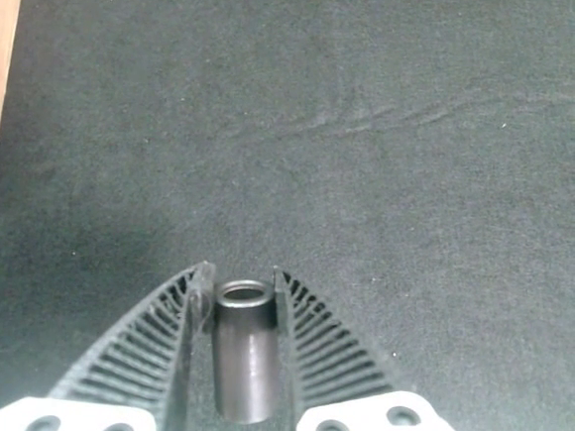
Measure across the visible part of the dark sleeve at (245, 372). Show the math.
Physical size ≈ 4.0 cm
Edges: (245, 280), (245, 423)
Size in the image = 423 − 280 = 143 px
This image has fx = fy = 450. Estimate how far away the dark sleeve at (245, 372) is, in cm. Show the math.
Distance from the camera = focal length × physical size / size in the image = 450 × 4.0 / 143 = 12.6 cm
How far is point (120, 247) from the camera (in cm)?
21.0
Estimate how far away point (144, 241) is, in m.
0.21
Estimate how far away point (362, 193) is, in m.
0.22
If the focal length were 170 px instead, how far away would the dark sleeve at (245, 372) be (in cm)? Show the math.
Distance from the camera = focal length × physical size / size in the image = 170 × 4.0 / 143 = 4.8 cm
